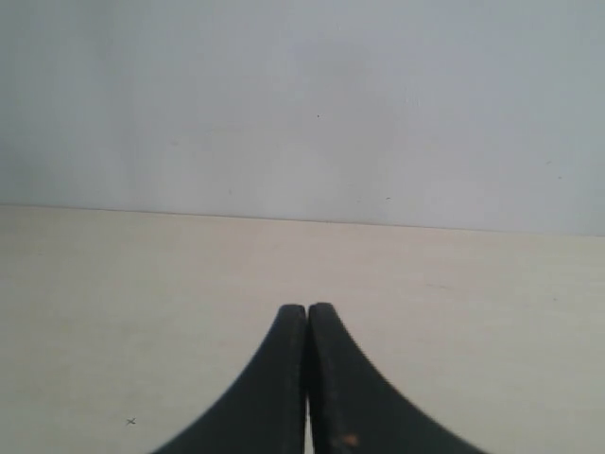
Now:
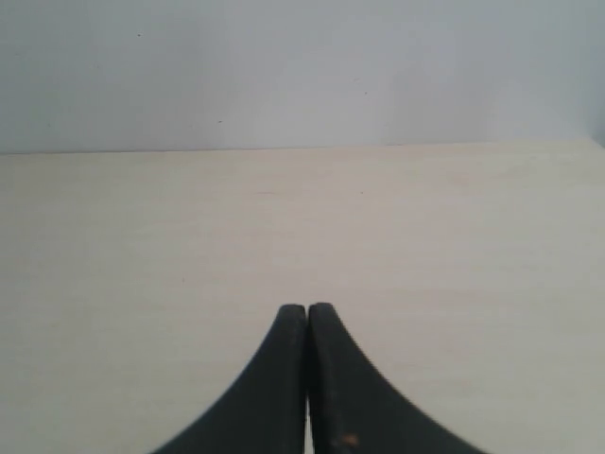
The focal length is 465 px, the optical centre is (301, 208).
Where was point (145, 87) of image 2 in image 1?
[319, 163]
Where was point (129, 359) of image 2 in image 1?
out of view
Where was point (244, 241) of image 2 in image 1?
[416, 348]
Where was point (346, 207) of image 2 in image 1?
[535, 318]
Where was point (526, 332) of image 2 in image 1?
out of view
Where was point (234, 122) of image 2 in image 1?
[404, 199]
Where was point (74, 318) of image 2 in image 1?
hidden
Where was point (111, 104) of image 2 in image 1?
[286, 177]
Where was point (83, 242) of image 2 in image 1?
[258, 323]
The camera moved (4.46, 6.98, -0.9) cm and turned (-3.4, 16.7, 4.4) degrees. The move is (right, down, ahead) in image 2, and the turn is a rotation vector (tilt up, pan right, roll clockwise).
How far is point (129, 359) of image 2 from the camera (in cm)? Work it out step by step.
Match in image 1: out of view, so can't triangulate
Estimated depth ≈ 35.7 cm
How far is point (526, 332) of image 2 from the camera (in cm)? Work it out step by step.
Match in image 1: out of view, so can't triangulate
Estimated depth ≈ 37.3 cm
